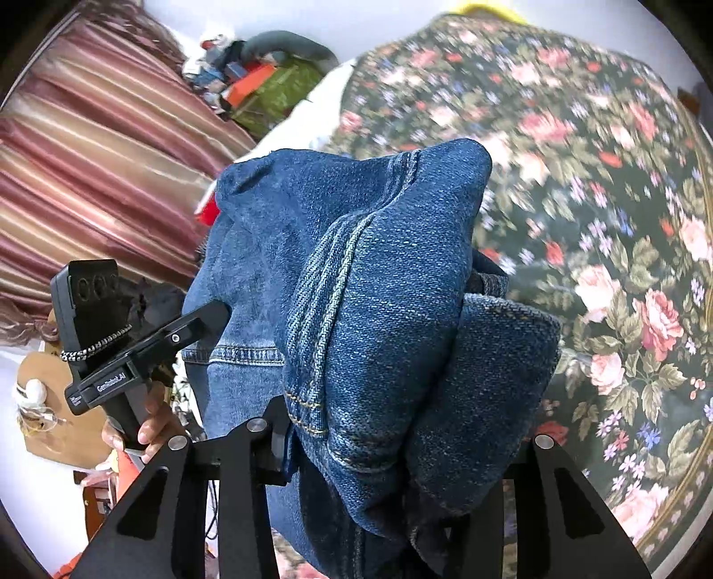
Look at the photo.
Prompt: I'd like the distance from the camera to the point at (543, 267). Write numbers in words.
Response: nineteen centimetres

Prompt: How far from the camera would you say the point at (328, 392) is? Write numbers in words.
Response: six centimetres

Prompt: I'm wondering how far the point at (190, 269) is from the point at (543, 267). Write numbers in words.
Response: one hundred eighty-nine centimetres

